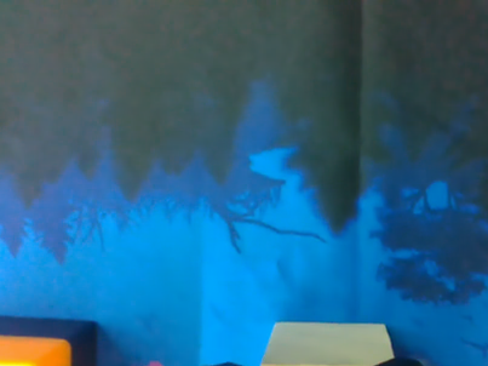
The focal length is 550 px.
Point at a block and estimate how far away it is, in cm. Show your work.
Pixel: (317, 352)
Opposite edges: (265, 355), (392, 355)
Size in pixels = 392 - 265 = 127 px
True size: about 5.2 cm
Distance from the camera = focal length * true size / size in pixels = 550 * 5.2 / 127 = 22.5 cm
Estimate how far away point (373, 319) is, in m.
0.290
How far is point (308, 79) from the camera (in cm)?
27.8
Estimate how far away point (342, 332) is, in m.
0.277
